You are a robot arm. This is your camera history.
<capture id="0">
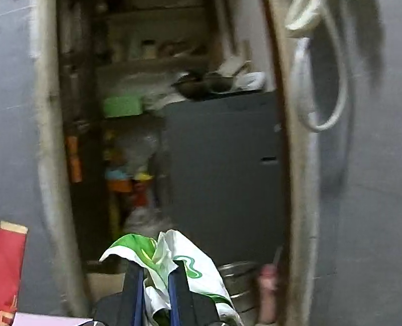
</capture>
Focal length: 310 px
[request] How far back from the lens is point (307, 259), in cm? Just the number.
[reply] 88.8
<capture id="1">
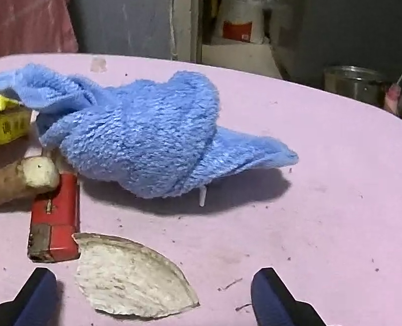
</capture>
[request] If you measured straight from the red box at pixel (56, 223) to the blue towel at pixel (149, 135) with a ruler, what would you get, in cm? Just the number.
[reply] 5.7
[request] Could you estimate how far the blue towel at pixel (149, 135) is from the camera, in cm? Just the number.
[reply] 11.7
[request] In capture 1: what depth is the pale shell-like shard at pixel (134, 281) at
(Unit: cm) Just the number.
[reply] 11.4
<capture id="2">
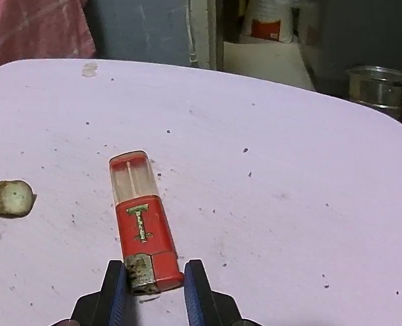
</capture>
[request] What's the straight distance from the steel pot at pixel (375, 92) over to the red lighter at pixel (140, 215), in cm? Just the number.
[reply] 88.8
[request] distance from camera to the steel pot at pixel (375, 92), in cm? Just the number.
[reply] 79.2
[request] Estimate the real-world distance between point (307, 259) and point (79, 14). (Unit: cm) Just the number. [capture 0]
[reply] 163.0
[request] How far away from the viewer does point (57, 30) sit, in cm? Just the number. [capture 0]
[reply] 80.3
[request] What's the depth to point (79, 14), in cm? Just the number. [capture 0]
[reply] 149.8
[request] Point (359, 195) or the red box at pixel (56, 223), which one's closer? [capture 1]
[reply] red box at pixel (56, 223)
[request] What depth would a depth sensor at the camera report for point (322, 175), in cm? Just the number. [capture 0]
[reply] 86.4
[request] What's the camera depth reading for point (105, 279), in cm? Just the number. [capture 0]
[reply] 152.2
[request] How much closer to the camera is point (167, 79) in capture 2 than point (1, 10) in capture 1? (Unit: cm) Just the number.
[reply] 8.7
